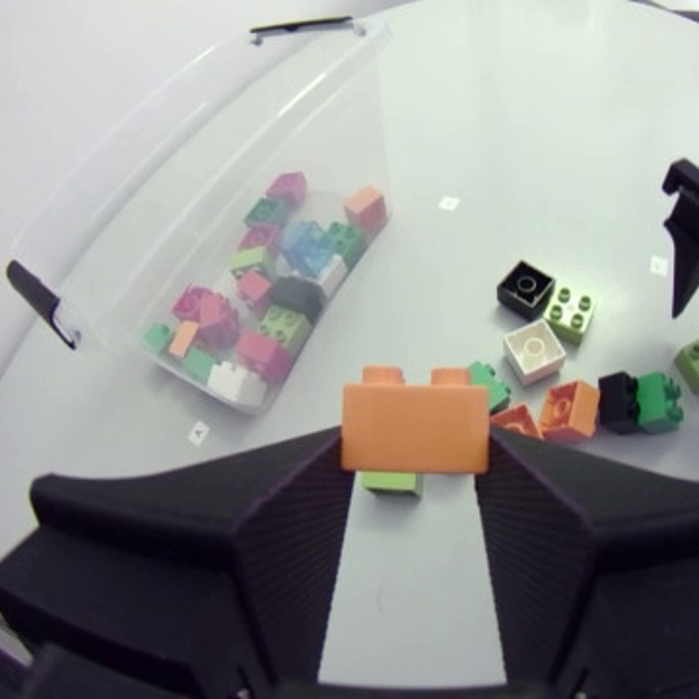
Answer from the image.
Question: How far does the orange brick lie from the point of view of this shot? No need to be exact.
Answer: 4 inches

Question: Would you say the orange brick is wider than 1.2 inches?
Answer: no

